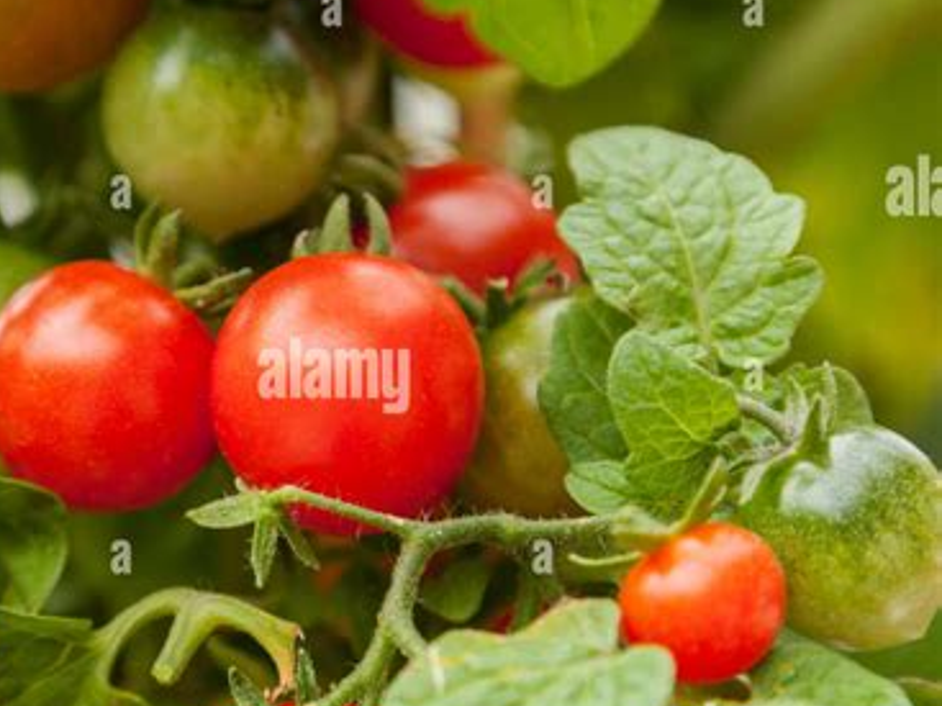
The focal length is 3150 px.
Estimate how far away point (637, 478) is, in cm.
32.3
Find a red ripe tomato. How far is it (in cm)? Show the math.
Pixel: (350, 386)
Edges: (227, 322), (471, 450)
Size in pixels = sqrt((471 - 227)^2 + (450 - 322)^2) = 276 px
True size: about 2.9 cm
Distance = focal length * true size / size in pixels = 3150 * 2.9 / 276 = 33.1 cm
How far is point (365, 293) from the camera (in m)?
0.330
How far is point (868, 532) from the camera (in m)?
0.313
